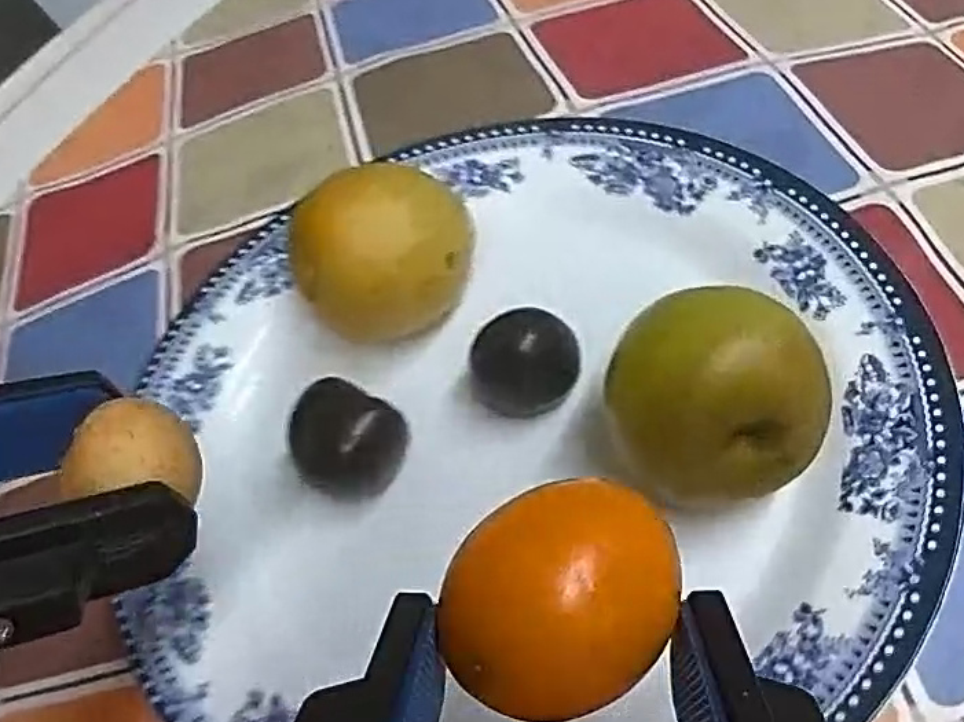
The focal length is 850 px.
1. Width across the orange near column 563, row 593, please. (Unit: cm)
I'd say 3.6 centimeters.
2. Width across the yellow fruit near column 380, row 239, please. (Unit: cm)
I'd say 4.7 centimeters.
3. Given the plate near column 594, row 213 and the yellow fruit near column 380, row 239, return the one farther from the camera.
I'd go with the plate.
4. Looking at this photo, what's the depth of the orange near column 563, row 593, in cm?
The orange near column 563, row 593 sits about 10.7 centimeters away.
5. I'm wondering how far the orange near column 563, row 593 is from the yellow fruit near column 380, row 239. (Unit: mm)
Straight line: 125 millimeters.
